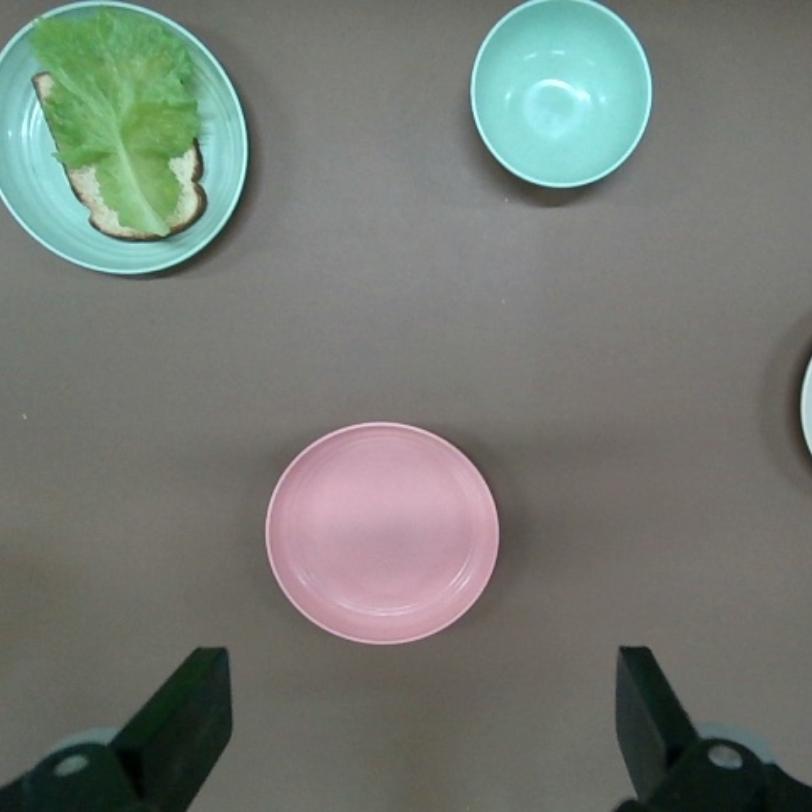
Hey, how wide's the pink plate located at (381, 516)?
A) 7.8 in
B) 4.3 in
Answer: A
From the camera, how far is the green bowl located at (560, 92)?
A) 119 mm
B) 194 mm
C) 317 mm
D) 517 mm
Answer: D
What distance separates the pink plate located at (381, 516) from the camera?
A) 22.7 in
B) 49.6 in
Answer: A
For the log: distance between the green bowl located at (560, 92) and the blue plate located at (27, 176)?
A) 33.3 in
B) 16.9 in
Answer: B
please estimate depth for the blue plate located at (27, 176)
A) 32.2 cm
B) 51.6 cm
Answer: B
